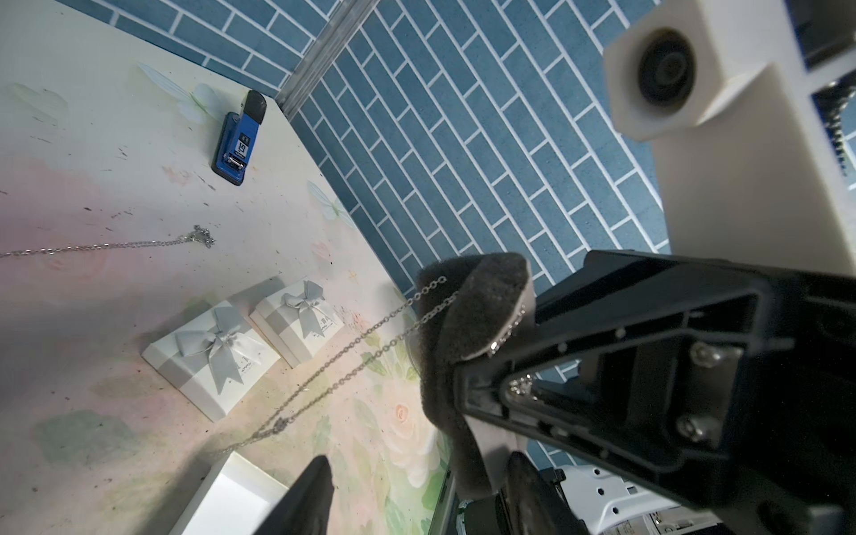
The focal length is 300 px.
Q: Sweeping upward from the bottom border of the picture, would the grey bow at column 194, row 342 be reached after the blue stapler?
A: No.
Q: To find the blue stapler in a copy of this photo rotated 180 degrees, should you look on the left or right?
A: Right.
Q: Which is safer from a crop that removes the bottom part of the photo, the blue stapler or the grey bow?
A: The blue stapler.
Q: Which direction, right or left, do you sweep the blue stapler to get it farther from the gripper, as the camera sees it?
A: Left.
